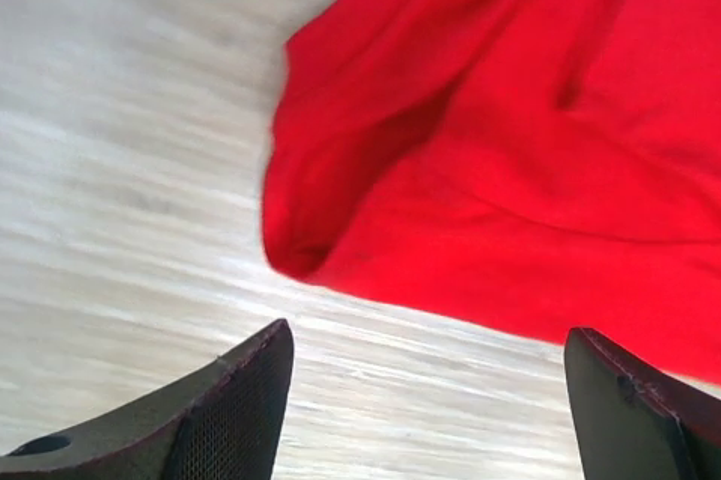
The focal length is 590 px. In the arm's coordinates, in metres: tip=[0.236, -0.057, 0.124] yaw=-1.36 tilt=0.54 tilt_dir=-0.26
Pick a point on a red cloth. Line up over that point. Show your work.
Red cloth: pixel (631, 116)
Where the gripper would land: (369, 208)
Error right in the picture: about 0.113 m
Error up in the picture: about 0.033 m
Picture right, in the arm's axes = (cos(yaw), sin(yaw)) = (cos(-1.36), sin(-1.36)) = (0.209, -0.978)
Picture up, in the arm's axes = (-sin(yaw), cos(yaw)) = (0.978, 0.209)
Move = error right * picture right + error up * picture up = 0.113 * (0.209, -0.978) + 0.033 * (0.978, 0.209) = (0.056, -0.104) m
Target = tip + move = (0.236, -0.057) + (0.056, -0.104) = (0.292, -0.161) m
Length of the move = sqrt(0.056^2 + (-0.104)^2) = 0.118 m
Lined up before the move (within 0.02 m)? 0.118 >= 0.02, so no
